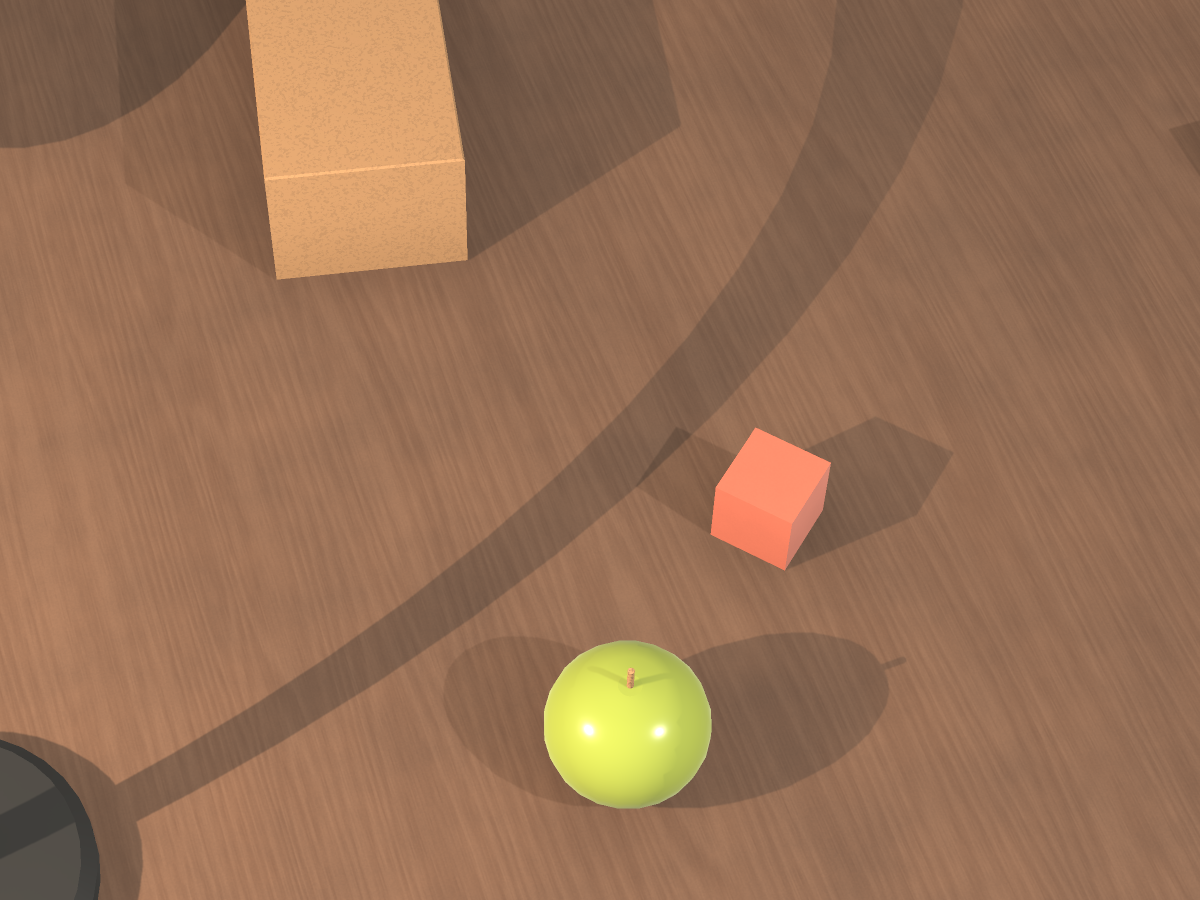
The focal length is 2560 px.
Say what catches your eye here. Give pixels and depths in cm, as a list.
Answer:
- block (769, 498): 96.8 cm

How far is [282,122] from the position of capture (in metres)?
1.030

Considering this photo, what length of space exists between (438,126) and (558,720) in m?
0.266

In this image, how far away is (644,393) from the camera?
1.036 meters

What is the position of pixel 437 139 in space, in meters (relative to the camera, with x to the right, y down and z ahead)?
(-0.065, -0.125, 1.027)

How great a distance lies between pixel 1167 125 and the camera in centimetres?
112.8

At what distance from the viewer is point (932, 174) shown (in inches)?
43.61

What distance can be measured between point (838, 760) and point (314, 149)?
32.0 centimetres

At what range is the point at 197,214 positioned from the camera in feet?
3.558

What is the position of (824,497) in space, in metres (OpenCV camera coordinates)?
(0.088, 0.019, 0.997)

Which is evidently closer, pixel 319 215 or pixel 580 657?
pixel 580 657

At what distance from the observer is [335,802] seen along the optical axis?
926 millimetres

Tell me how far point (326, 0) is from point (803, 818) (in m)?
0.399

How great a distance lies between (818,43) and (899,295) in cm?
14.7

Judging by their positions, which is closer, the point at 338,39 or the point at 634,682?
the point at 634,682

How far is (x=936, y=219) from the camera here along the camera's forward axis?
1.093m

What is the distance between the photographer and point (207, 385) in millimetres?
1033

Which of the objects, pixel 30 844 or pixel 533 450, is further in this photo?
pixel 533 450
